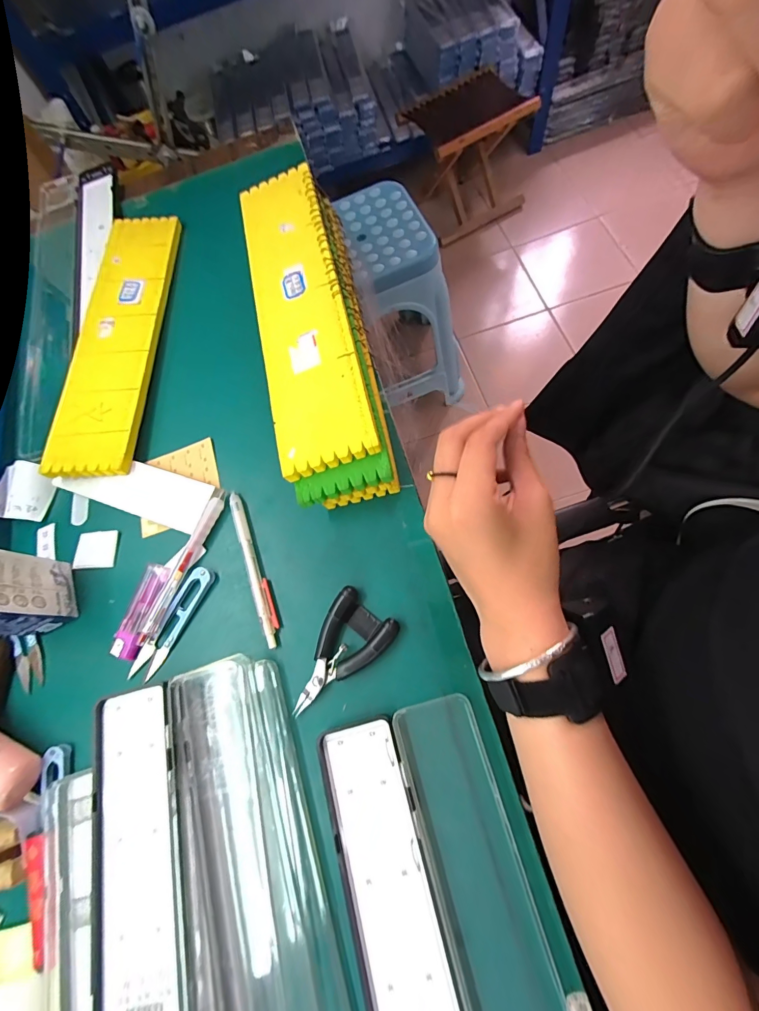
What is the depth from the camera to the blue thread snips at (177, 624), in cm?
33.3
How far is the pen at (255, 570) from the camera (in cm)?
33.4
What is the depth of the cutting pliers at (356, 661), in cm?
29.6
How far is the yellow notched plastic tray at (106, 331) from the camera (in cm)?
43.0
